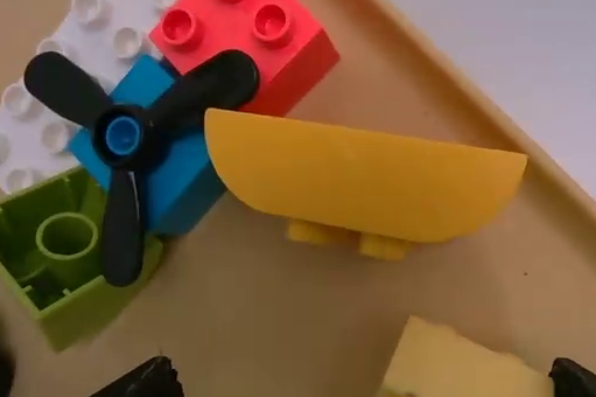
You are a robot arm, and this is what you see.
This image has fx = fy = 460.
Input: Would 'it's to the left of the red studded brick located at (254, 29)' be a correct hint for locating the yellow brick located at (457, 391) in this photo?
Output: no
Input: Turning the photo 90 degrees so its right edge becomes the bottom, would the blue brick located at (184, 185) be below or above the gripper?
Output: above
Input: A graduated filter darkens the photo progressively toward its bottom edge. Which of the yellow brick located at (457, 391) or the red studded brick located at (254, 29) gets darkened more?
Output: the yellow brick
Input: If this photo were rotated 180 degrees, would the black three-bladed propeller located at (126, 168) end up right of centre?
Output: yes
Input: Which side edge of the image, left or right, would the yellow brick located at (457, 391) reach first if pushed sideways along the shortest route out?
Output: right
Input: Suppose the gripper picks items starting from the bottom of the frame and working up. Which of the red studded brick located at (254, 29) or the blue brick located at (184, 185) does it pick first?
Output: the blue brick
